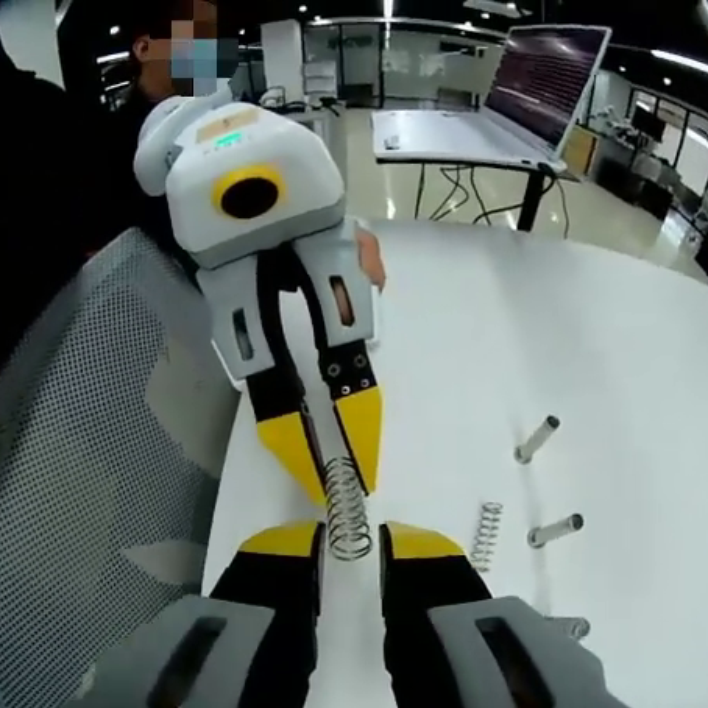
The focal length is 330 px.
For my lab report, what is the width of the small silver coil spring seen at (x=351, y=541)?
The small silver coil spring seen at (x=351, y=541): about 0.016 metres.
